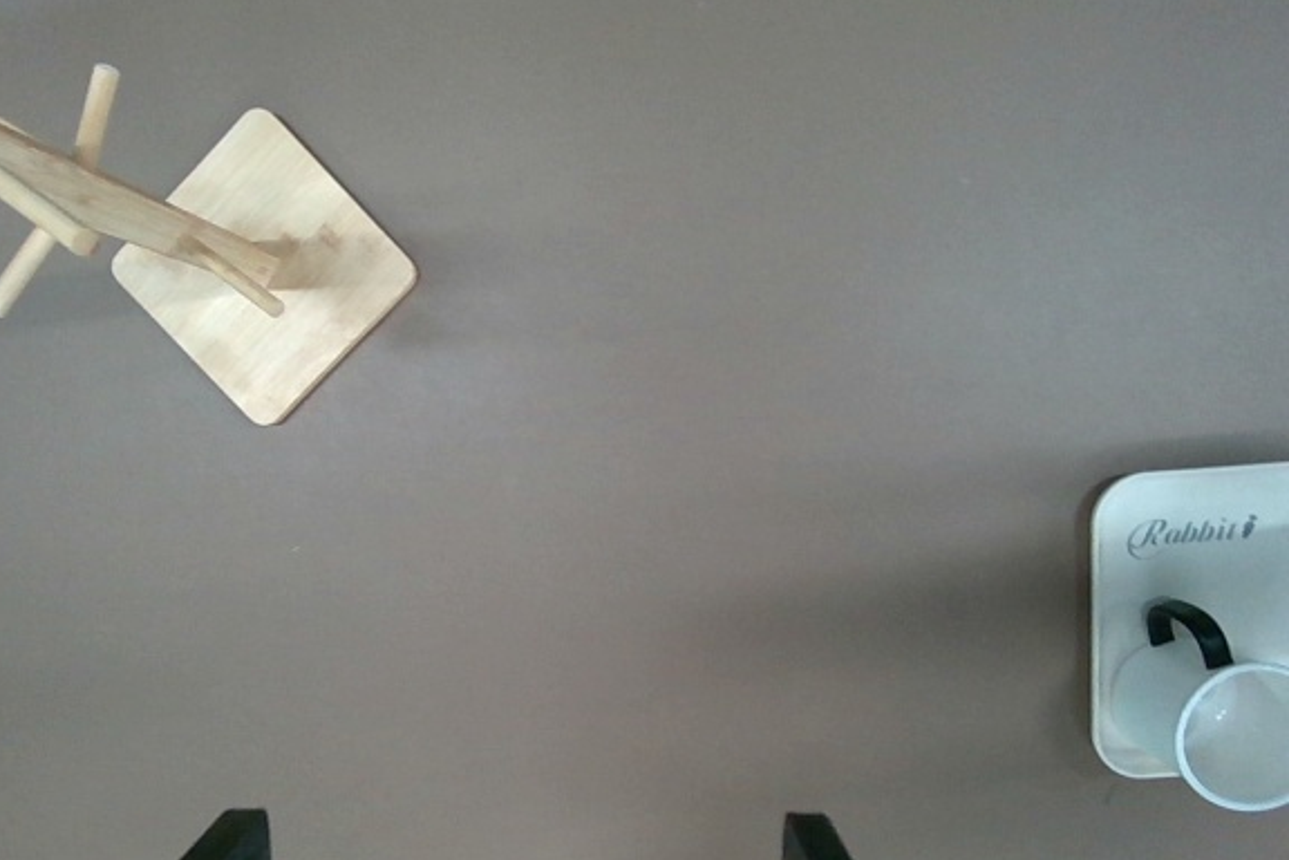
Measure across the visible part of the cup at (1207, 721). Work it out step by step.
Physical size: about 7.7 cm
Edges: (1178, 766), (1247, 661)
Apparent size = sqrt((1247 - 1178)^2 + (766 - 661)^2) = 126 px
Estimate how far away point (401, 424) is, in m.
0.624
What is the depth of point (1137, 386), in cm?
59.5
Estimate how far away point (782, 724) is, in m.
0.639
